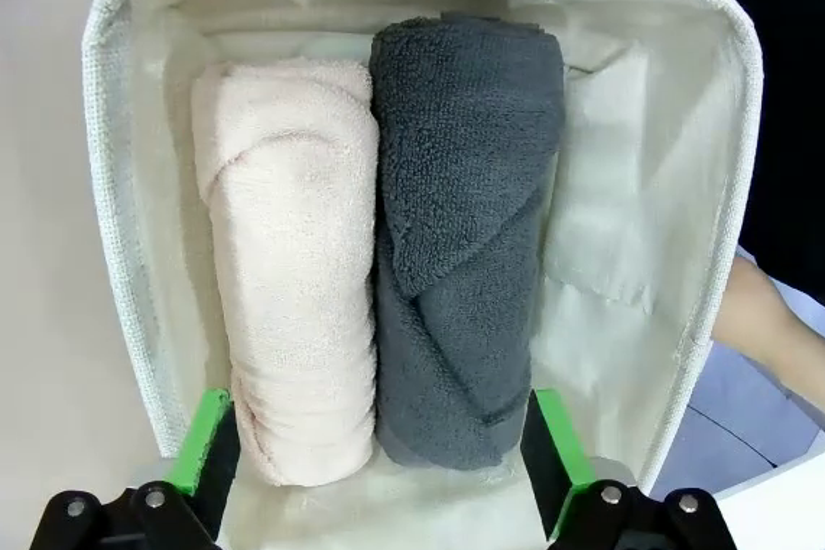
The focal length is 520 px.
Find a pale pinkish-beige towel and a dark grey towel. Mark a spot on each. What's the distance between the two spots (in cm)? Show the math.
Pale pinkish-beige towel: at (292, 269), depth ≈ 19.0 cm
Dark grey towel: at (465, 240), depth ≈ 20.1 cm
Offset in the image plane ≈ 6.6 cm
Depth offset = 20.1 − 19.0 = 1.1 cm
Distance = √(offset in the image plane² + depth offset²) = √(6.6² + 1.1²) = 6.7 cm
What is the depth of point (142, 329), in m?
0.14
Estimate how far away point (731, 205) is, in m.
0.17
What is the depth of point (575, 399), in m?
0.30
